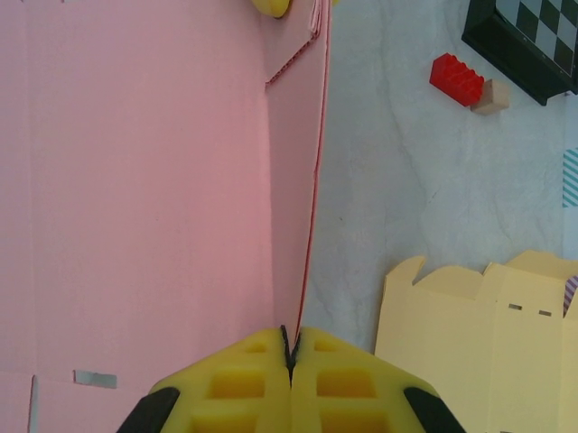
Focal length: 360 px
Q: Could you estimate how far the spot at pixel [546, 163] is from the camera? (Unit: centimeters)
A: 49.9 cm.
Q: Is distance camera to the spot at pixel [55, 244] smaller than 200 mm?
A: Yes.
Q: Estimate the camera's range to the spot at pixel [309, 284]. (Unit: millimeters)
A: 318 mm.
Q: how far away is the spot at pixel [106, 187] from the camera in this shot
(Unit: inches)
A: 5.5 in.
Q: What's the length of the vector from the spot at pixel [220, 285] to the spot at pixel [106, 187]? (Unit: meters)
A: 0.060 m.
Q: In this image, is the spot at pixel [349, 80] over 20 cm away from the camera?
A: Yes.
